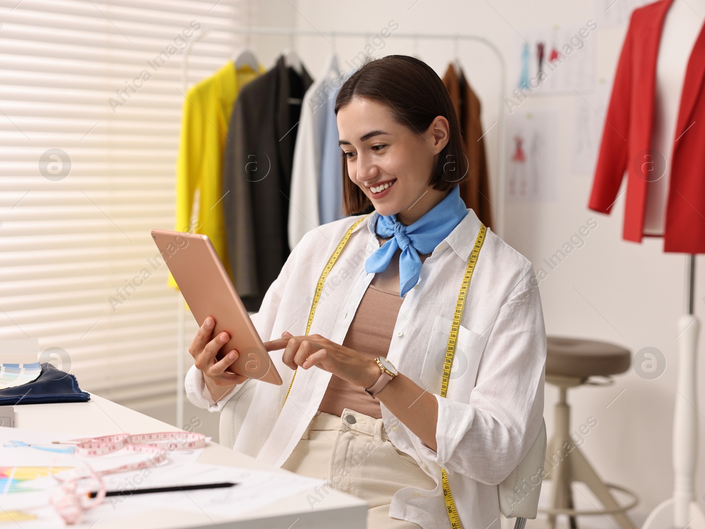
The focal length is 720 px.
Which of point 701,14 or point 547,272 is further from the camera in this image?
point 547,272

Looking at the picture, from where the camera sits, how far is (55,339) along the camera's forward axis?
2883 mm

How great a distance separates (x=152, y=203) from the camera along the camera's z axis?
3.18 meters

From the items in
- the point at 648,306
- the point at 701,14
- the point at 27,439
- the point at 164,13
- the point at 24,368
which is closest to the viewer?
the point at 27,439

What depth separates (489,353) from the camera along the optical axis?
133 cm

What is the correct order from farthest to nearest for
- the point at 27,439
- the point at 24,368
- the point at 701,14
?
1. the point at 701,14
2. the point at 24,368
3. the point at 27,439

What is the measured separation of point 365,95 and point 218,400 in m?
0.68

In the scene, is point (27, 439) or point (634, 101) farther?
point (634, 101)

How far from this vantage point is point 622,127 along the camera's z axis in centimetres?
239

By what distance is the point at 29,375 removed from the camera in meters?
1.32

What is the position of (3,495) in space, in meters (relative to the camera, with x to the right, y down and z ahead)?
(-0.39, 0.26, 0.81)

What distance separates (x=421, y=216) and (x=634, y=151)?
107 cm

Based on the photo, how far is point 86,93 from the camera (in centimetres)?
295

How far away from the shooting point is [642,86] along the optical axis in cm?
224

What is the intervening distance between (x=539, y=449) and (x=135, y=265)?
227 cm

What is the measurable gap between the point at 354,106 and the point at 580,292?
1.74 metres

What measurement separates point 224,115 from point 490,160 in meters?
1.11

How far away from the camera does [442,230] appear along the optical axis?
1.48 m

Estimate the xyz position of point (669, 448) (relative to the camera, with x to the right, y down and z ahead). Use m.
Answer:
(1.16, 0.67, 2.64)

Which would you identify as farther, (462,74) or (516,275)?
(462,74)

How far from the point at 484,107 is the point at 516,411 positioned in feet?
6.84

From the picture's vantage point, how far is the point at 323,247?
1634 millimetres

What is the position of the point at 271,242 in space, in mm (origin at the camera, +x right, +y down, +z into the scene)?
(-310, -86, 2775)
